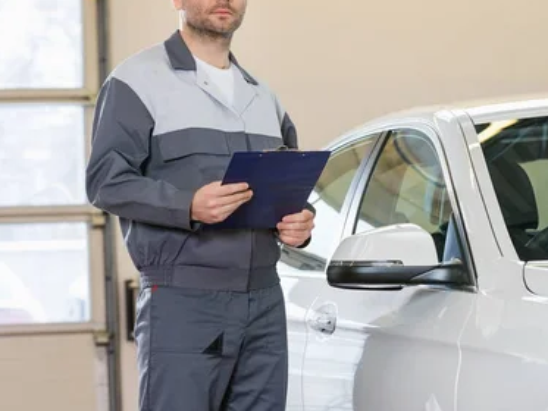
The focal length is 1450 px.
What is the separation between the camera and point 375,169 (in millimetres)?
3986

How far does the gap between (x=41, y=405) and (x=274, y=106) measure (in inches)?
183

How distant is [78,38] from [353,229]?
14.0ft

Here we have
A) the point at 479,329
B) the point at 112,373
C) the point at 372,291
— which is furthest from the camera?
the point at 112,373

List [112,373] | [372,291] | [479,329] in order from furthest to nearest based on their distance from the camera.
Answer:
[112,373] > [372,291] > [479,329]

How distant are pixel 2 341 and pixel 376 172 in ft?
14.1

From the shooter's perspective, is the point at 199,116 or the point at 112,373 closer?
the point at 199,116

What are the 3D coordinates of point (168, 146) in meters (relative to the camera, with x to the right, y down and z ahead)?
(-0.24, -0.13, 3.25)

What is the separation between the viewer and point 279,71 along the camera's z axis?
310 inches

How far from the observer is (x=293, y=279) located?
4227 mm

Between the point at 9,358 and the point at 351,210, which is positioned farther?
the point at 9,358

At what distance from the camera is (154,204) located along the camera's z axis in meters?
3.10

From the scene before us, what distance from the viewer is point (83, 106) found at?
7928 millimetres

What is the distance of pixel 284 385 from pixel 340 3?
4.91 m

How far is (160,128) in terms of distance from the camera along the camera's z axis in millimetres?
3261

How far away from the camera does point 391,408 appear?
10.9 ft

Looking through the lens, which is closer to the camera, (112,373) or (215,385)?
(215,385)

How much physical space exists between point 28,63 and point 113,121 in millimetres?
4814

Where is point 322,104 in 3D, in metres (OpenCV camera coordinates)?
(0.26, -0.55, 7.90)

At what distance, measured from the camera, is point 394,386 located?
333cm

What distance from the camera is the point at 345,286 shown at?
3270 mm

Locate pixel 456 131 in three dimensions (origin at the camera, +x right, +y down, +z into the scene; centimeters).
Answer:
(44, -18, 350)

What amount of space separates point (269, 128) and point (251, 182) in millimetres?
418
